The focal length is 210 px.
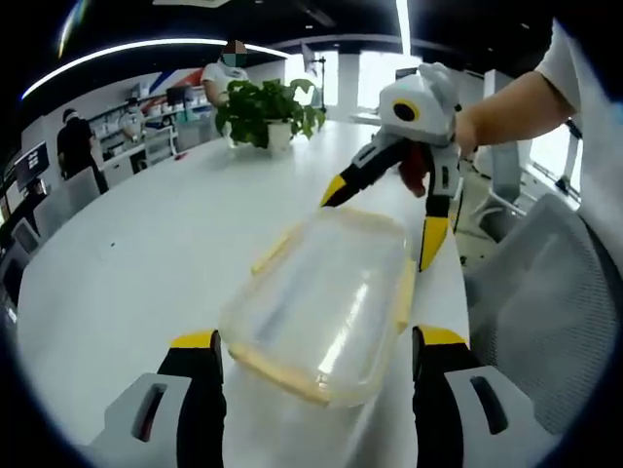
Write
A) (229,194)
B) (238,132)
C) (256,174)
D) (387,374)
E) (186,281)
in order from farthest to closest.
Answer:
(238,132)
(256,174)
(229,194)
(186,281)
(387,374)

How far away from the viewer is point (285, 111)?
0.569 meters

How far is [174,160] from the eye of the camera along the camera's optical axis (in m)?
0.757

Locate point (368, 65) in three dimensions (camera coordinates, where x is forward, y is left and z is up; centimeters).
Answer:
(388.7, -132.4, 433.4)

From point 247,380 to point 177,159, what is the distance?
996 mm

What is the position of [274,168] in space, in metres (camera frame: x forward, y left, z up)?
(0.557, 0.119, 0.187)

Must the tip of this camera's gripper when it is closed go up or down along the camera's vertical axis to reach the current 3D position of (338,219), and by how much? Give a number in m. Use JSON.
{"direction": "up", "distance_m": 0.066}

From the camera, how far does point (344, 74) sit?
4242 mm

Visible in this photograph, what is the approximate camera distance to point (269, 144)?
61.4cm

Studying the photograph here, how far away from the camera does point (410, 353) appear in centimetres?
15.9

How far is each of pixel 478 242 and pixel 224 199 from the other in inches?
78.09

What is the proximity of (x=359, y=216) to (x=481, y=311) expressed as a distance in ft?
0.676

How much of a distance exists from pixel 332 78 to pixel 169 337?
19.854 ft

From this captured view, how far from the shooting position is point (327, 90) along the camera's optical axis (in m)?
4.609

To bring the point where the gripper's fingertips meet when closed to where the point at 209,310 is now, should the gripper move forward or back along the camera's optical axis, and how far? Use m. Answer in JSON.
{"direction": "forward", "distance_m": 0.069}

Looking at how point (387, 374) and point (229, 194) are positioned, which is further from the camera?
point (229, 194)

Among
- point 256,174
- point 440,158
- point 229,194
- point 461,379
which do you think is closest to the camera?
point 461,379

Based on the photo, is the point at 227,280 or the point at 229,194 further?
the point at 229,194

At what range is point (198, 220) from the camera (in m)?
0.336

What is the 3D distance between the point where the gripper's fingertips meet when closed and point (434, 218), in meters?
0.132

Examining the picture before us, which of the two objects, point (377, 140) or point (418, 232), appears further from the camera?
point (418, 232)

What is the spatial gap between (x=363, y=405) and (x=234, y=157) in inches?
30.74

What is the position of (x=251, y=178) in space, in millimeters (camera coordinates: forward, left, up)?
(492, 166, 140)

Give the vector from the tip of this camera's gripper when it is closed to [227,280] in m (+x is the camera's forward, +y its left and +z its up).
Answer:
(0.107, 0.107, -0.006)

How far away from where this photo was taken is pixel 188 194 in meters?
0.431

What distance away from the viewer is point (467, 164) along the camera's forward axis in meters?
3.930

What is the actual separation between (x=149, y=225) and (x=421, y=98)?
0.482m
